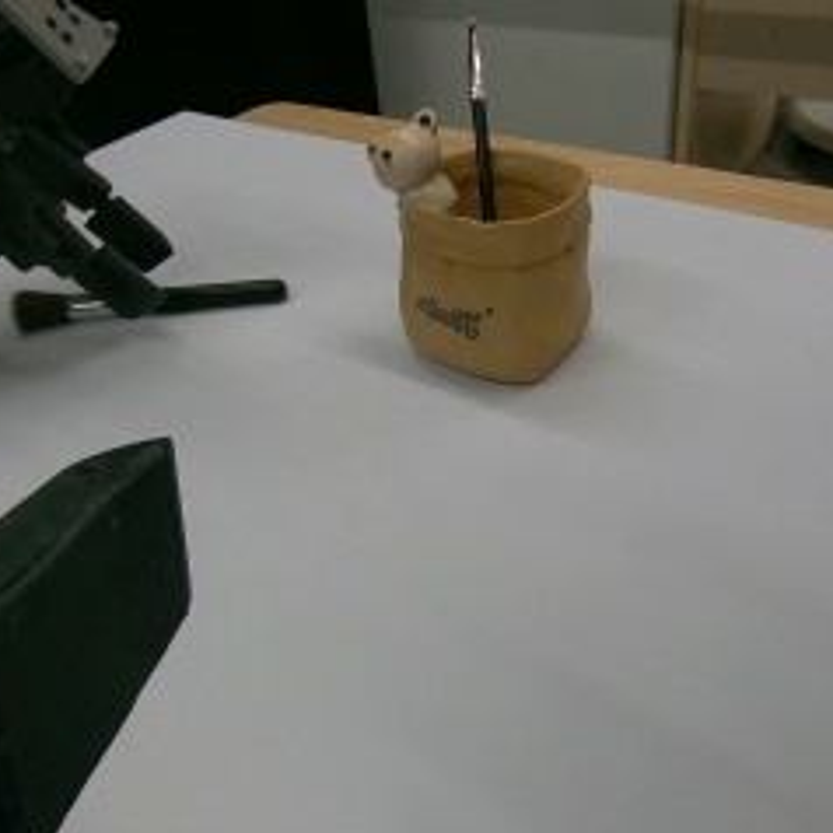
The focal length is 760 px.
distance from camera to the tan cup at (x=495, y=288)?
29.6 cm
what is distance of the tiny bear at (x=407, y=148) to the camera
28.6 cm
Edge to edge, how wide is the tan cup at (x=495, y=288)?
7.5 cm
